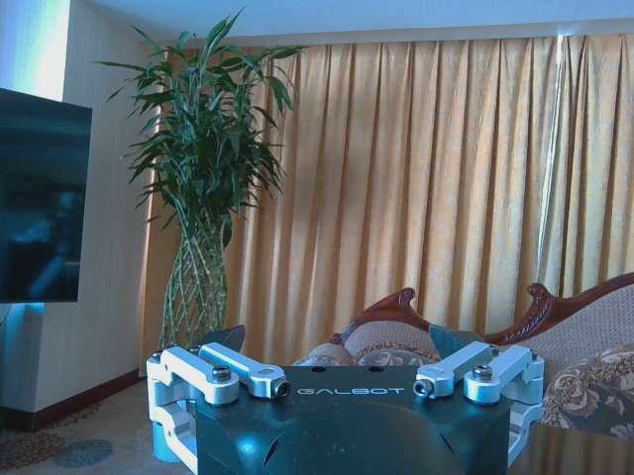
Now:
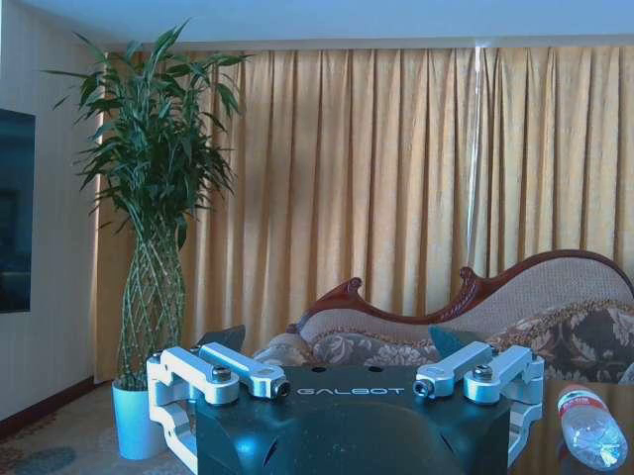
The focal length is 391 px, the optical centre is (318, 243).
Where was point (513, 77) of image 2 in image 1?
[603, 69]
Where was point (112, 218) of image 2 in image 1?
[160, 212]
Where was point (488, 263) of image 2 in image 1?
[562, 281]
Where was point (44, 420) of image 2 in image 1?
[88, 409]
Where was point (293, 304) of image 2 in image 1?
[339, 312]
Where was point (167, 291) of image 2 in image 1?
[209, 290]
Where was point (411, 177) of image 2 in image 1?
[475, 181]
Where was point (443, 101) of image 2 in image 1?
[516, 97]
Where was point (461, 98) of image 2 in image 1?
[537, 93]
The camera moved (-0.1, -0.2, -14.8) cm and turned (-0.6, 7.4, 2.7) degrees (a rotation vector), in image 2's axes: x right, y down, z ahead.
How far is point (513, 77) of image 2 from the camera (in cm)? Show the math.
Same point in image 1: (603, 69)
Lens distortion: small
Corrected for the turn = (603, 69) rotated by (0.6, -7.4, -2.7) degrees = (525, 67)
Parallax in x = 525 - 513 = 12 px
Pixels from centre = 525 - 318 = 207 px
Depth = (focal length * move right - pixels from centre * move ahead) / parallax = (391 * (-0.1) - 207 * (-14.8)) / 12 = (-39.1 - (-3063.6)) / 12 = 3024.5 / 12 = 252.0 cm
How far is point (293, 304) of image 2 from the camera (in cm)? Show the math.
Same point in image 1: (339, 312)
Lens distortion: small
Corrected for the turn = (339, 312) rotated by (0.6, -7.4, -2.7) degrees = (292, 308)
Parallax in y = 308 - 304 = 4 px, too small to triangulate
Depth: about 262.3 cm
